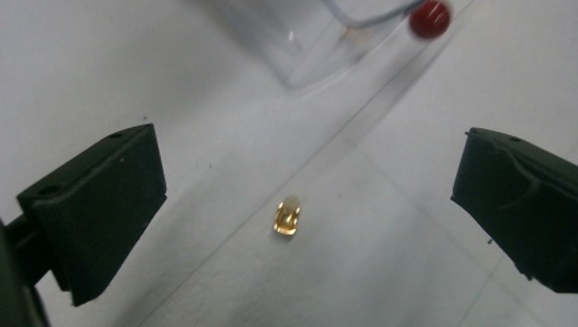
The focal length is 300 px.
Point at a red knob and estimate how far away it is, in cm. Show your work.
Pixel: (430, 19)
Opposite edges: (409, 19), (450, 19)
Size in the image = 450 − 409 = 41 px
Real size ≈ 1.7 cm
Distance = focal length × real size ÷ size in the image = 300 × 1.7 ÷ 41 = 12.4 cm
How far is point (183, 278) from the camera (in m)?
0.113
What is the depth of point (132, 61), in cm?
13.6
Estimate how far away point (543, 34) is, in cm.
17.2
